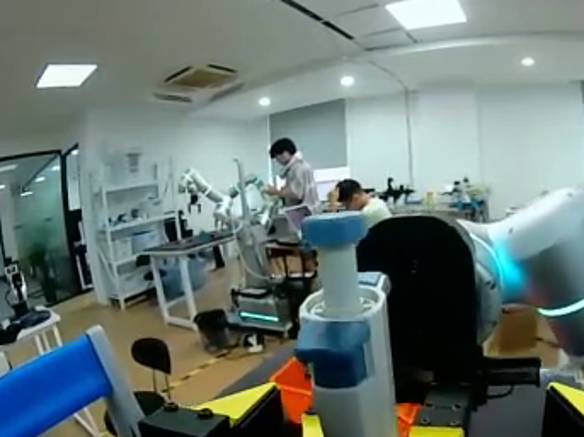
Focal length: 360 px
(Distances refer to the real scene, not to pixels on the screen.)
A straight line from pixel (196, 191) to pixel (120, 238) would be 2.13 m long.
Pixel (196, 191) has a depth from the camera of 2.90 m.
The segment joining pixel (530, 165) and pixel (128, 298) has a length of 5.80 m.
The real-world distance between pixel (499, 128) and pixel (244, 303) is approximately 4.08 m.
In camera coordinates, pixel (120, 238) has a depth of 4.35 m.
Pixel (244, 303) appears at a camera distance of 2.91 m.
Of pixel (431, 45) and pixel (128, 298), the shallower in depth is pixel (431, 45).
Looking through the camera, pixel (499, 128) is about 4.37 m away.
